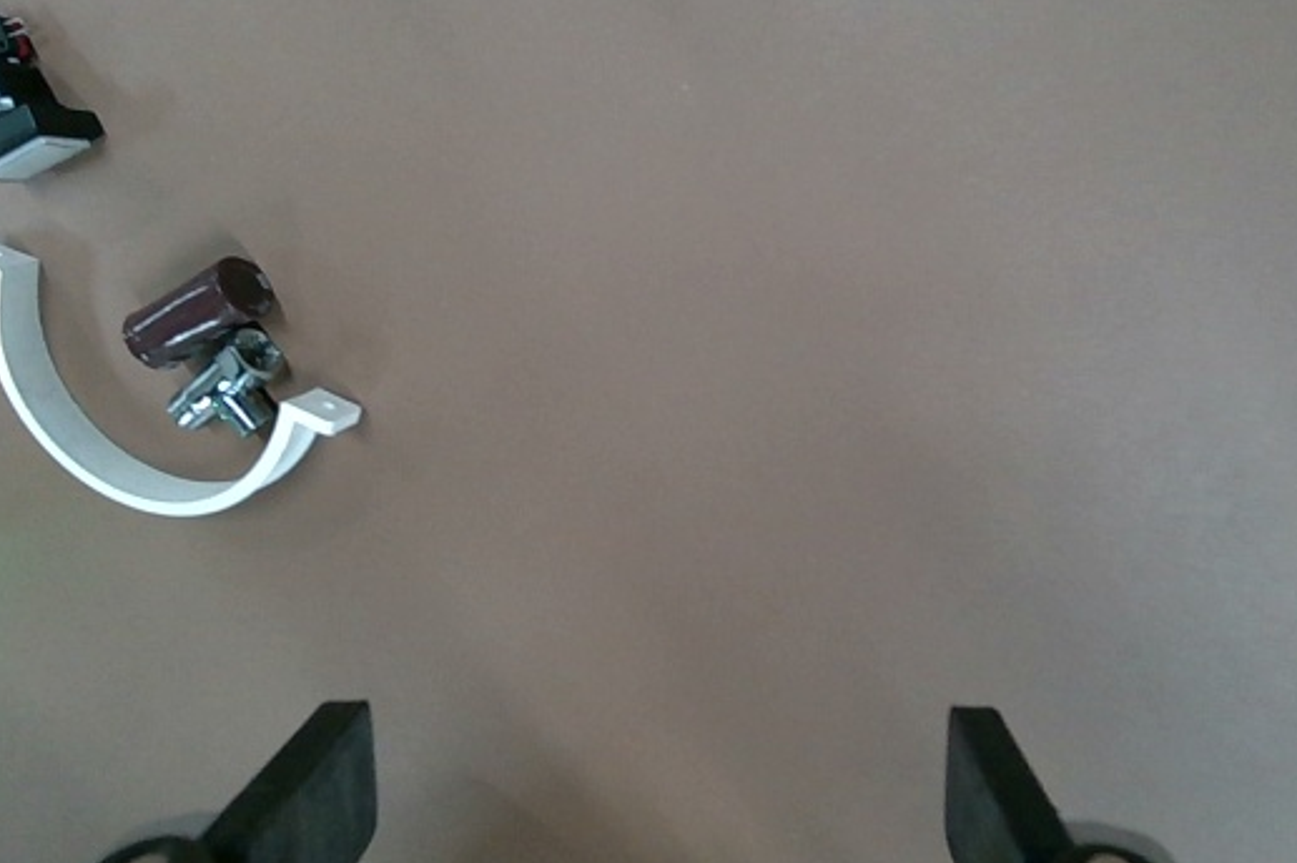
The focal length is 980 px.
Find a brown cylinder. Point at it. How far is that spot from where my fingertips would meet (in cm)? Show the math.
Where the fingertips would meet: pixel (659, 759), depth ≈ 16.4 cm
Brown cylinder: pixel (219, 299), depth ≈ 41.4 cm
Forward = object depth - fingertip depth = 41.4 - 16.4 = 25.0 cm
Right of the fingertips ≈ -20.4 cm
Down from the fingertips ≈ -10.2 cm
Total distance = √(forward² + right² + down²) = √(25.0² + (-20.4)² + (-10.2)²) = 33.8 cm
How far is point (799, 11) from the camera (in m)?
0.36
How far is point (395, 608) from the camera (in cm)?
47.9
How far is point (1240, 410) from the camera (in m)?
0.37
